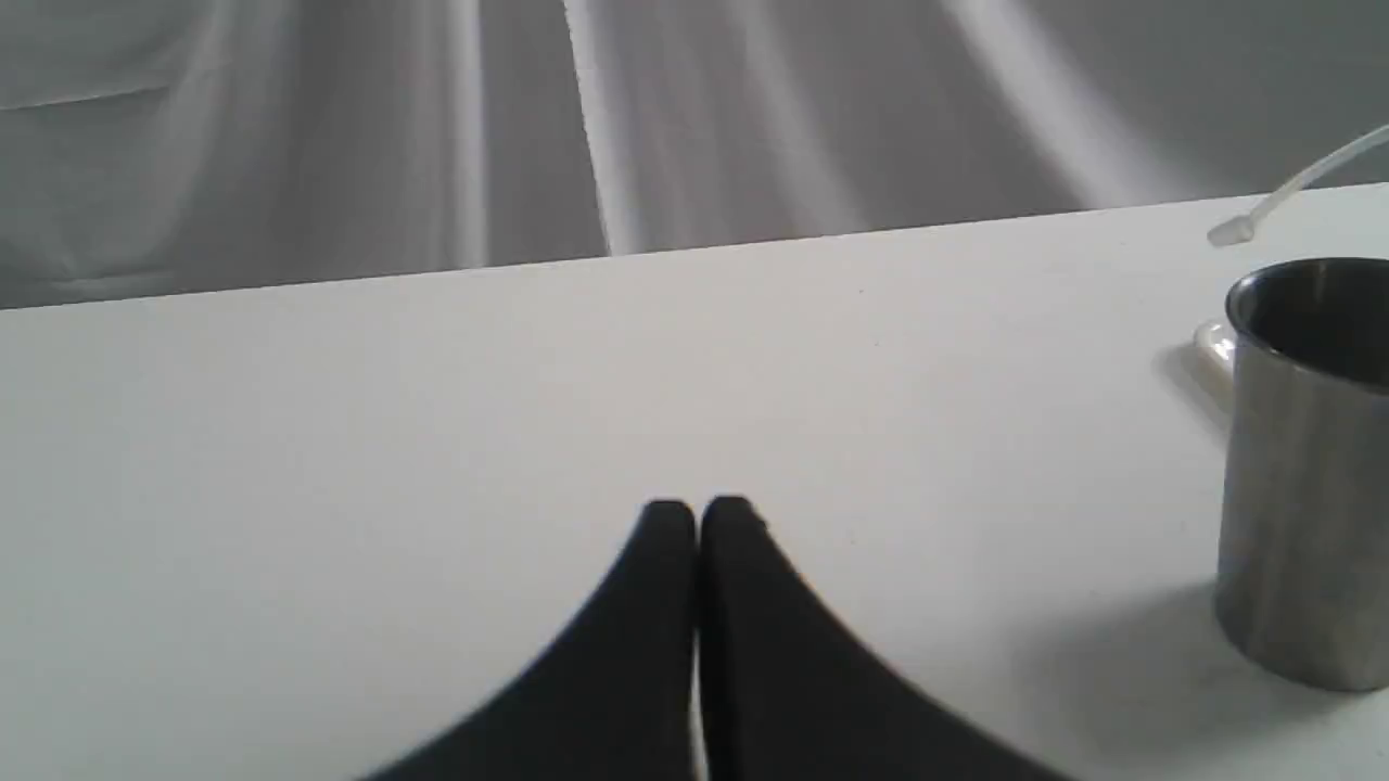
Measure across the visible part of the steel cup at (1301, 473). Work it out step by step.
Real size: about 13.9 cm
Opposite edges: (1301, 260), (1301, 683)
Size in the image = 683 - 260 = 423 px
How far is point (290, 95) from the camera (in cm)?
98.7
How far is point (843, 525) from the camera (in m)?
0.413
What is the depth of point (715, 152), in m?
0.986
